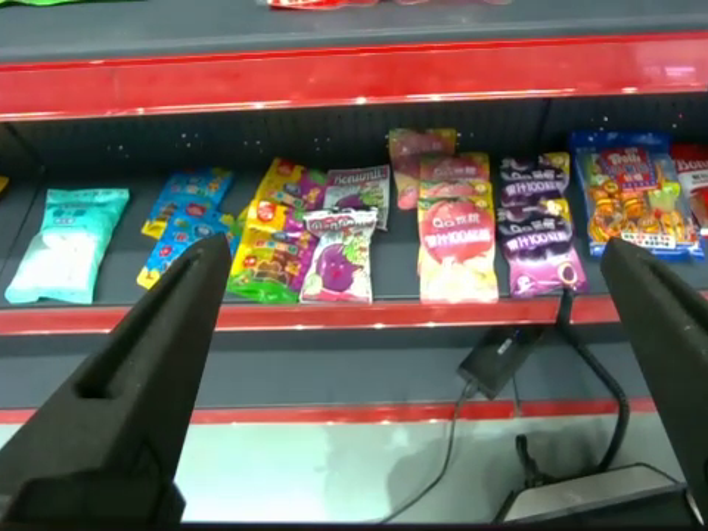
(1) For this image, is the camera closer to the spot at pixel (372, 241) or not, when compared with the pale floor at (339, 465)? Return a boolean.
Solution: True
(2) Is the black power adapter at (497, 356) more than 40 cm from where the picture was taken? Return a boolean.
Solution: True
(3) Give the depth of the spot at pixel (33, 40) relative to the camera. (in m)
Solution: 0.385 m.
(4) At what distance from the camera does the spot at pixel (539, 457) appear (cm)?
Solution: 103.0 cm.
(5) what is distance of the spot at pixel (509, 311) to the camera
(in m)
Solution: 0.691 m.
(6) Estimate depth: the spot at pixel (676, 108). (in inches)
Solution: 29.5 in.
